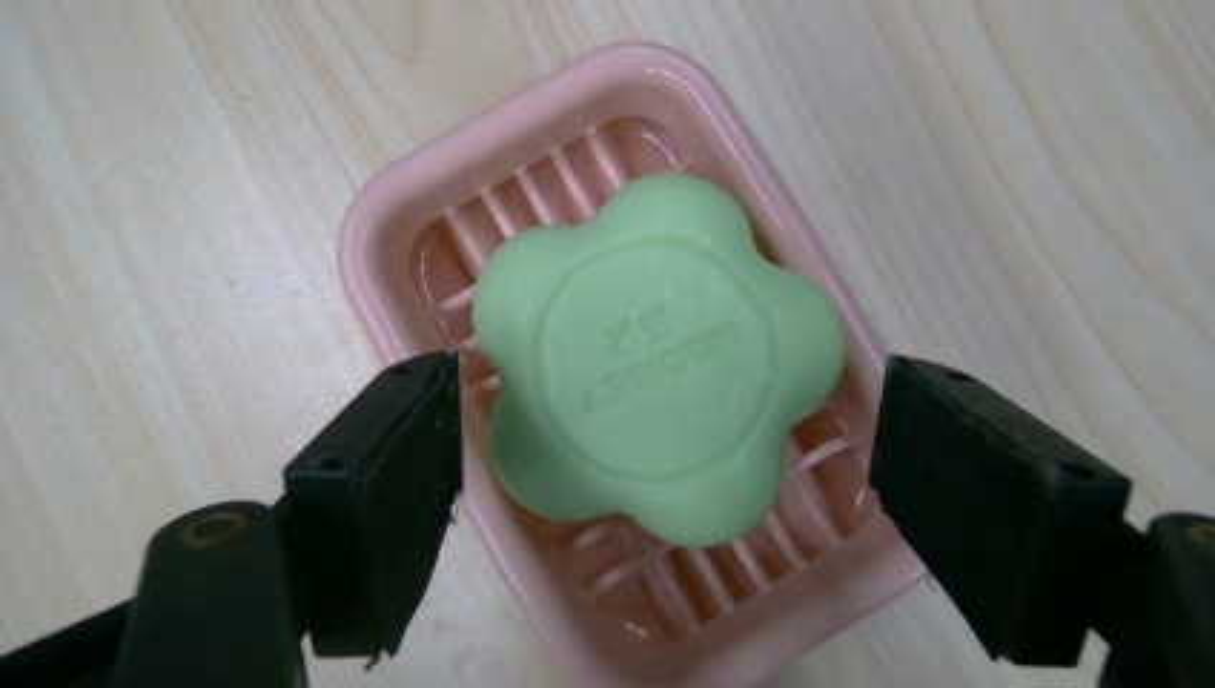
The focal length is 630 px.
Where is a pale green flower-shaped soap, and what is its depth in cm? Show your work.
Position in the image: (663, 342)
Opposite edges: (559, 517), (728, 195)
Size in pixels = √((728 − 559)² + (517 − 195)²) = 364 px
Physical size ≈ 6.1 cm
Distance from the camera = focal length × physical size / size in pixels = 630 × 6.1 / 364 = 10.6 cm
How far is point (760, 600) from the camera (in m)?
0.126
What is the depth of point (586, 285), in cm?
10.1
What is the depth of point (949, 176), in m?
0.154
